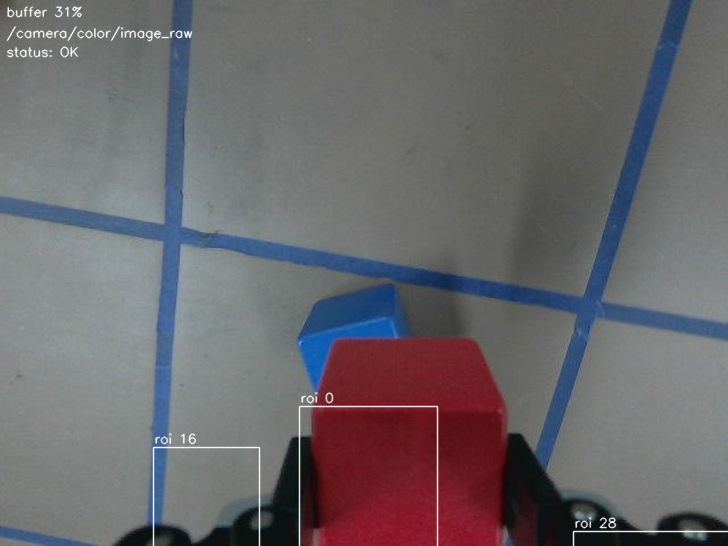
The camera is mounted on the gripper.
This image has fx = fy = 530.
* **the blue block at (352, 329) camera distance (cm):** 25
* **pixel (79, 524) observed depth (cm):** 37
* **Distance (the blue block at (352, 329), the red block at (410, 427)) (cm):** 13
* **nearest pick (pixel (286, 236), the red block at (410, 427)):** red block at (410, 427)
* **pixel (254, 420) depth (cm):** 33
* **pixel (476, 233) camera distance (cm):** 29
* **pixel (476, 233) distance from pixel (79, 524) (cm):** 34
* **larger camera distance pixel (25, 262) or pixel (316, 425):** pixel (25, 262)
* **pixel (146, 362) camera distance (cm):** 32
